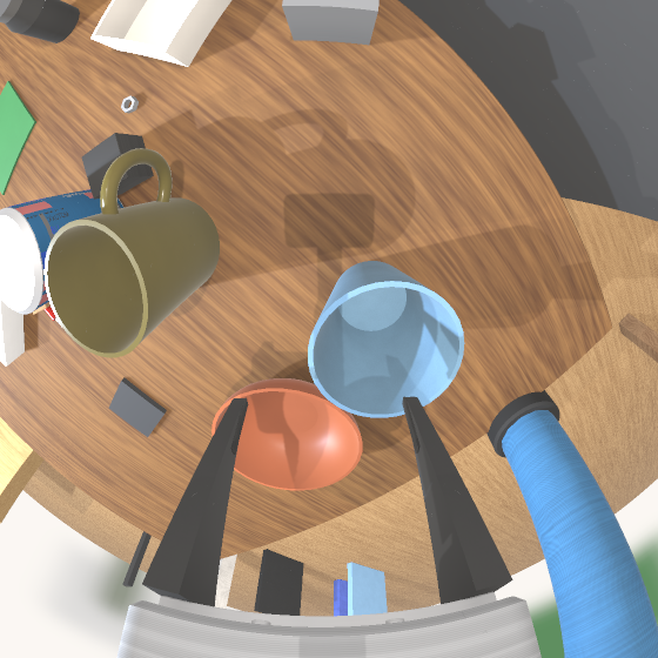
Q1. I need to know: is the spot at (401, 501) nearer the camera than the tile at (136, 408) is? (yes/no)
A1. No

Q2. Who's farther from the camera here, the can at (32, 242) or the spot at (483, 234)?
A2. The spot at (483, 234), by depth.

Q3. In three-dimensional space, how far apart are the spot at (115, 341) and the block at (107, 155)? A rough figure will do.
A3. About 13 cm apart.

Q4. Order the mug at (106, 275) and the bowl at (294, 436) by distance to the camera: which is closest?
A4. The mug, by the look of it.

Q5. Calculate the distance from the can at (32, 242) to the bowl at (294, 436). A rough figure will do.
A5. Approximately 29 cm.

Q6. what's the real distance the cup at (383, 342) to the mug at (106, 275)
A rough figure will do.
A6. Just about 22 cm.

